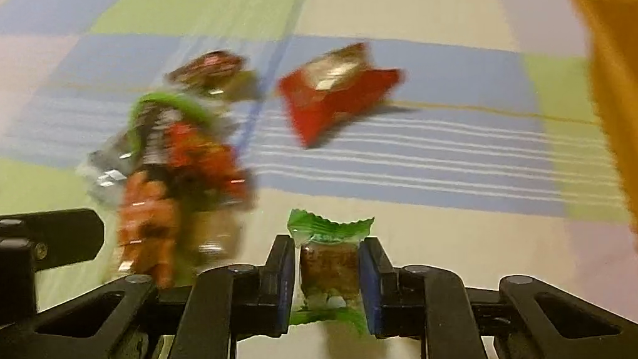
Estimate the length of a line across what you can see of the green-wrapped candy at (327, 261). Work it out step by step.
Real size ≈ 3.2 cm
Opposite edges: (325, 321), (330, 219)
Size in pixels = √((330 - 325)² + (321 - 219)²) = 102 px
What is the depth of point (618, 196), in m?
0.214
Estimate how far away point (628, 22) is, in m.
0.251
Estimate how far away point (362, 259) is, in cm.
12.3
